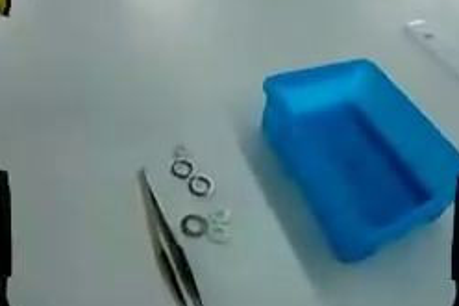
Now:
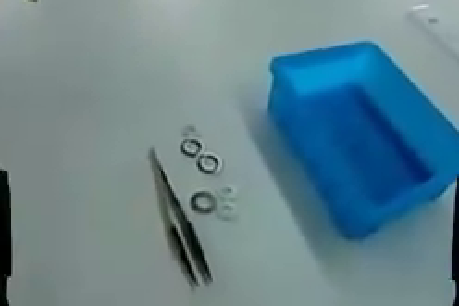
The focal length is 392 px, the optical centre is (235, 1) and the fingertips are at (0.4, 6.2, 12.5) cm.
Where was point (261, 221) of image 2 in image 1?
[254, 244]
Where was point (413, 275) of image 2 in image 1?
[411, 296]
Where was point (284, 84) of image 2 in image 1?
[277, 103]
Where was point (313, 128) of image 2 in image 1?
[308, 148]
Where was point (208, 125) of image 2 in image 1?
[199, 145]
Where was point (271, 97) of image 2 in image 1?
[264, 116]
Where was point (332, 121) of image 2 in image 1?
[327, 140]
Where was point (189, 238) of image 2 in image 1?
[179, 262]
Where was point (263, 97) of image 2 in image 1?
[257, 116]
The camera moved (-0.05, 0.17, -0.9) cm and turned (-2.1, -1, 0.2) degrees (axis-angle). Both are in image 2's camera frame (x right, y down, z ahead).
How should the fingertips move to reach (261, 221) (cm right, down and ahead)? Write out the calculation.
In image 1: (254, 244)
Lens distortion: too large to triangulate
Estimated depth ~ 25.4 cm
Right of the camera ~ 1.9 cm
Down from the camera ~ 16.1 cm
Offset = (right, down, depth) - fingertips = (1.9, 16.1, 25.4) - (0.4, 6.2, 12.5) = (1.5, 9.9, 12.9) cm
Between the fingers? no
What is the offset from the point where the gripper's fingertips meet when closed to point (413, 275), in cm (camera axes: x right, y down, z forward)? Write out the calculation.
In image 1: (411, 296)
Lens distortion: too large to triangulate
Estimated depth ~ 21.4 cm
Right of the camera ~ 13.1 cm
Down from the camera ~ 20.1 cm
Offset = (right, down, depth) - fingertips = (13.1, 20.1, 21.4) - (0.4, 6.2, 12.5) = (12.7, 13.9, 8.9) cm
Between the fingers? no
